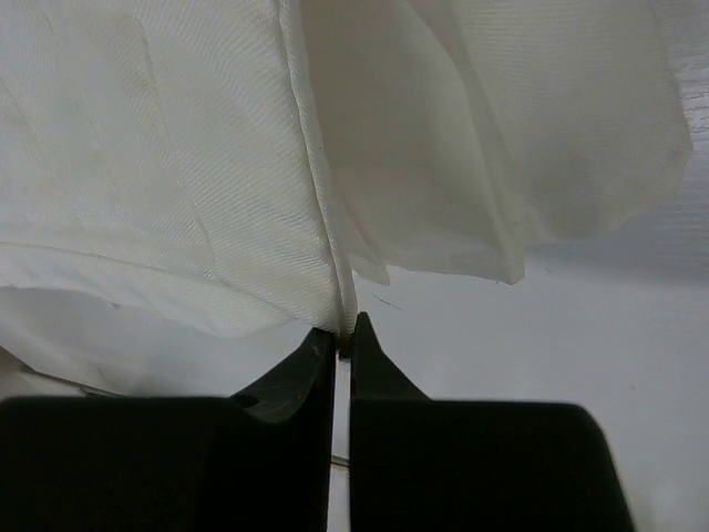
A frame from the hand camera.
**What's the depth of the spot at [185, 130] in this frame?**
0.141 m or so.

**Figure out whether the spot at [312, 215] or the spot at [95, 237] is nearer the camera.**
The spot at [312, 215], it seems.

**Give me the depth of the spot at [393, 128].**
Approximately 0.140 m.

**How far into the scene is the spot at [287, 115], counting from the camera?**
Around 0.119 m.

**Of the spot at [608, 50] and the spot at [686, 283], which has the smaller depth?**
The spot at [608, 50] is nearer.

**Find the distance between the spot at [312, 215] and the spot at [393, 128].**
That's roughly 0.040 m.

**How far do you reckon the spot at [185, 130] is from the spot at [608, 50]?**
About 0.124 m, straight-line.

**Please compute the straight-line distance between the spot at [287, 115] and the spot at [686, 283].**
Roughly 0.141 m.

